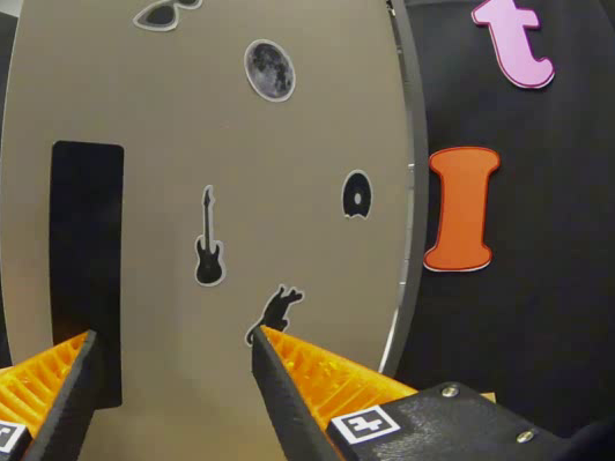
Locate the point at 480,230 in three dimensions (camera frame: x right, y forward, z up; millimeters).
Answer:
(399, 781, -19)

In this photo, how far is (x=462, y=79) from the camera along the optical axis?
2.487ft

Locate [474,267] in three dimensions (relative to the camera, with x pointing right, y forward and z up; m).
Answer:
(0.393, 0.792, -0.109)

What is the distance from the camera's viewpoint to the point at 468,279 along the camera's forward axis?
0.81 metres

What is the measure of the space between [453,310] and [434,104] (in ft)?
1.72

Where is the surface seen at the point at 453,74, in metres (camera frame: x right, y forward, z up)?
(0.379, 0.766, 0.375)

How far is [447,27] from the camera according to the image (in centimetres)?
74.9

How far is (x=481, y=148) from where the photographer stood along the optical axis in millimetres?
758

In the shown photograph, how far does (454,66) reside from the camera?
0.76 metres

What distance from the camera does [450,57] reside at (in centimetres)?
76.1

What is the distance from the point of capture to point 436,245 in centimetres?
81.7

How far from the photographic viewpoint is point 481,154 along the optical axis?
76.1 cm

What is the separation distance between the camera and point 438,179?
2.622 ft
